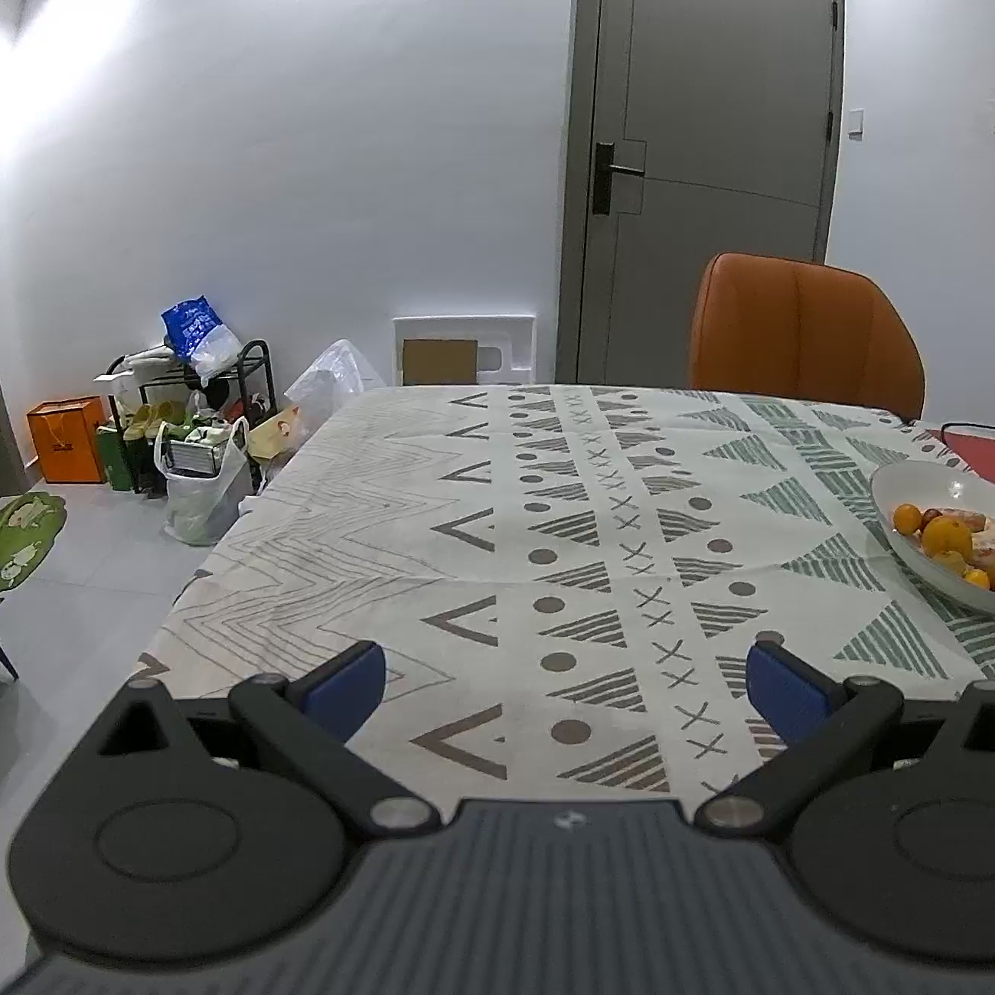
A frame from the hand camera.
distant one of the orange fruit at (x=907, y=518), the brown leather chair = the brown leather chair
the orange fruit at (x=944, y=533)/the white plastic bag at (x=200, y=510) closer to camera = the orange fruit
